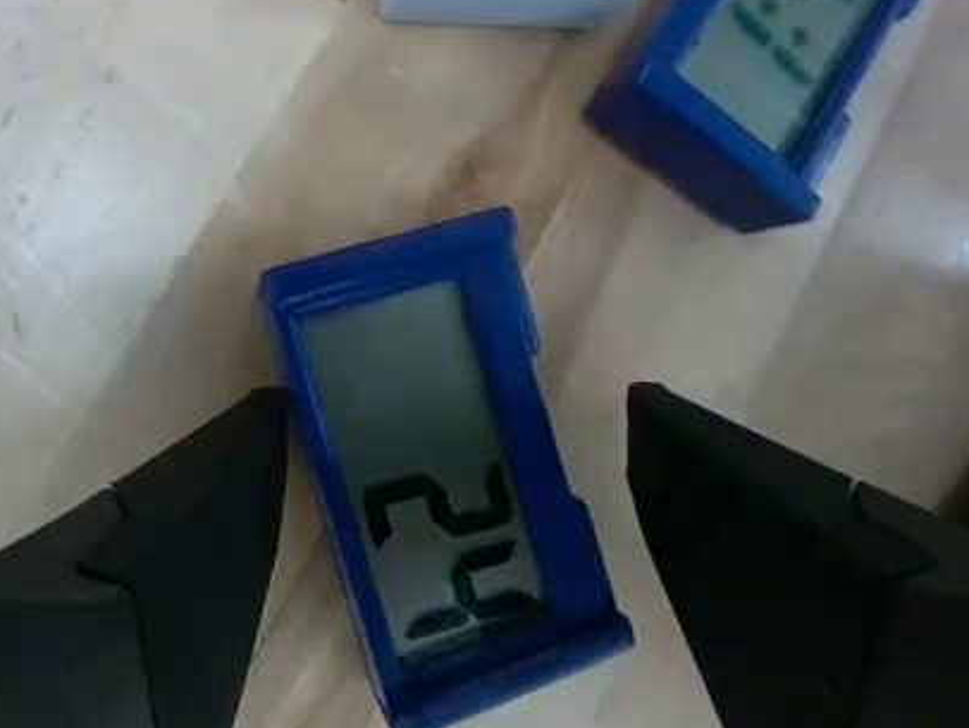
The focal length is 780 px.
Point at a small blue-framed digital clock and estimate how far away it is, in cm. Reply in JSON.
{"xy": [485, 614], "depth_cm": 10.4}
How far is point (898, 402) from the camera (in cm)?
13.3
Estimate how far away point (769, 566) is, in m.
0.072
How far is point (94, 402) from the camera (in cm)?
10.6
